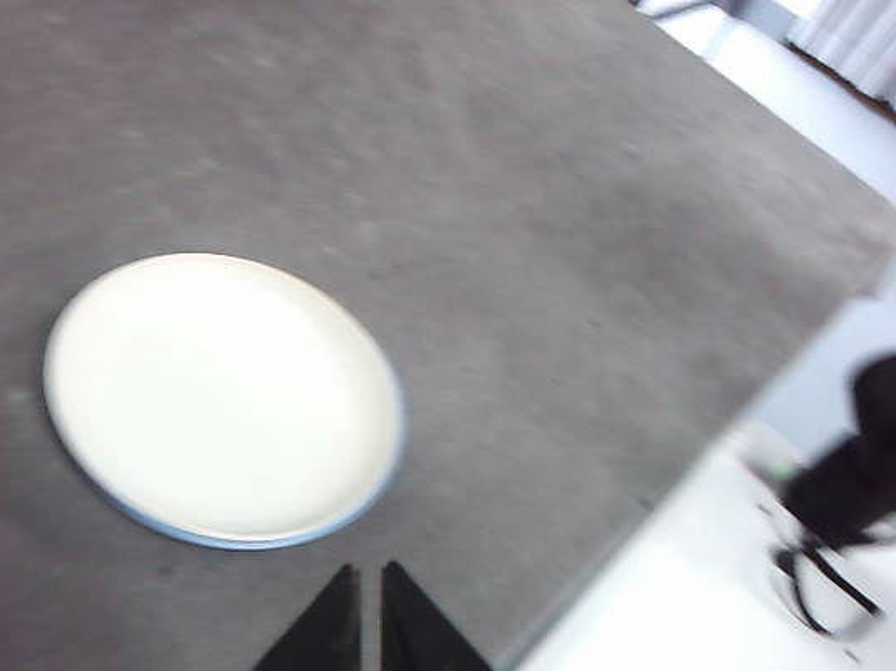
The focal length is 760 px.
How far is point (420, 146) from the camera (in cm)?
68.7
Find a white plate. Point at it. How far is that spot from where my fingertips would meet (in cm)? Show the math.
Where the fingertips would meet: at (377, 586), depth ≈ 12.3 cm
White plate: at (222, 398), depth ≈ 47.3 cm
Ahead = object depth − fingertip depth = 47.3 − 12.3 = 35.0 cm
Right of the fingertips ≈ -9.4 cm
Down from the fingertips ≈ -3.3 cm
Distance = √(ahead² + right² + down²) = √(35.0² + (-9.4)² + (-3.3)²) = 36.4 cm
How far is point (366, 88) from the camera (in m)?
0.718
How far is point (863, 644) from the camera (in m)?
0.495
